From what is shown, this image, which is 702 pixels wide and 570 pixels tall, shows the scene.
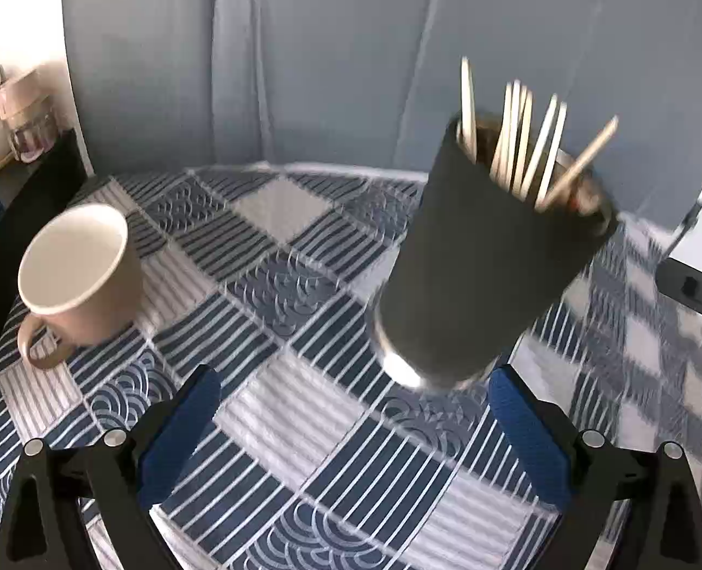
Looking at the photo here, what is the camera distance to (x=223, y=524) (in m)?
0.15

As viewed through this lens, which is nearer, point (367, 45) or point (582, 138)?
point (367, 45)

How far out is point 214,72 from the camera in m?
0.26

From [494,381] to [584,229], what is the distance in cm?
7.9

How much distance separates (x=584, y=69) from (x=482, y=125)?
0.923 feet

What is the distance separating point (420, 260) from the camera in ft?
0.60

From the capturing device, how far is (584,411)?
23.6cm

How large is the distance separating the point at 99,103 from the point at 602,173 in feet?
2.32

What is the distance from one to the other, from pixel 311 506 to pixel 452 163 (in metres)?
0.21

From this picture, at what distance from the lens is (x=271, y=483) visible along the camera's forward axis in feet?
0.58

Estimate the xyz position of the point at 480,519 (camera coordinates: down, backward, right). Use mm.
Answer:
(162, -175, 88)

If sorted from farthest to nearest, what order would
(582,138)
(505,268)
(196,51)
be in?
(582,138) → (196,51) → (505,268)

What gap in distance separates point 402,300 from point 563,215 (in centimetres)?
11.7

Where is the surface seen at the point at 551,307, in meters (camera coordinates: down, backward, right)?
(0.025, -0.308, 0.212)

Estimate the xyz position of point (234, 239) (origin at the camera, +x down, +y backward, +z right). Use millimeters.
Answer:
(-41, -292, -107)

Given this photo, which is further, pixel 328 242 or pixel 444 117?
pixel 444 117

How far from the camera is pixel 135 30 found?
0.665ft

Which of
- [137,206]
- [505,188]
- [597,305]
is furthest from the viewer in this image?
[597,305]

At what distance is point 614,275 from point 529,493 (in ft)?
1.15

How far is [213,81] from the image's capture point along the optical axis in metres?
0.27

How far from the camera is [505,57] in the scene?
0.27 meters

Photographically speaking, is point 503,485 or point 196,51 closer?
point 503,485

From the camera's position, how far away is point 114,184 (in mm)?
312
